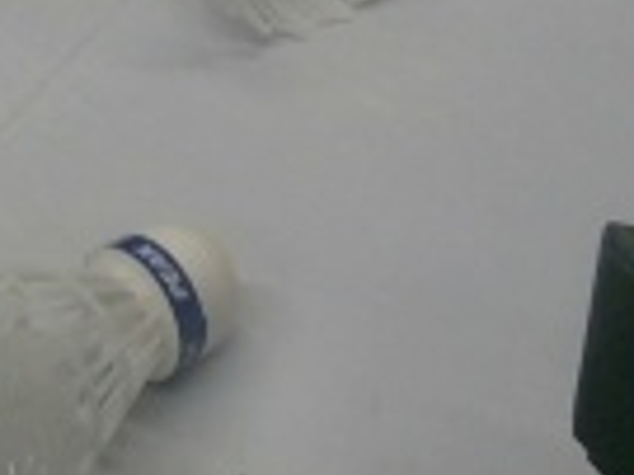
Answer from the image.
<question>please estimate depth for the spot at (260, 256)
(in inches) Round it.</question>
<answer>8 in</answer>
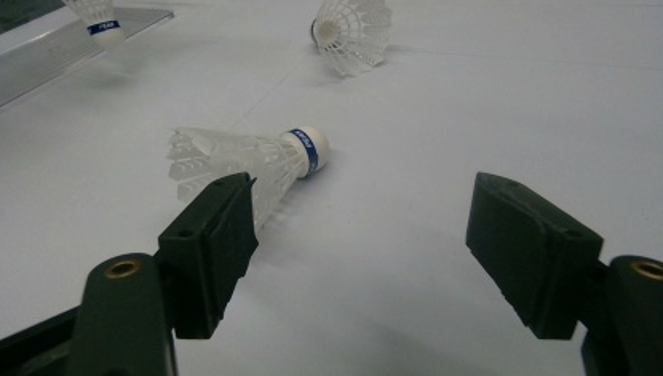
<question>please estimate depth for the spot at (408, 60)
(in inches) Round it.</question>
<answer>11 in</answer>
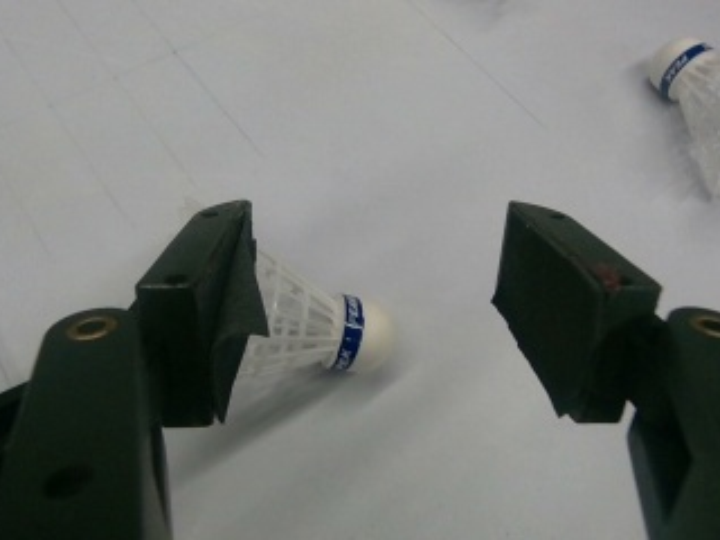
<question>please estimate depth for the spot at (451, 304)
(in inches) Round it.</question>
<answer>8 in</answer>
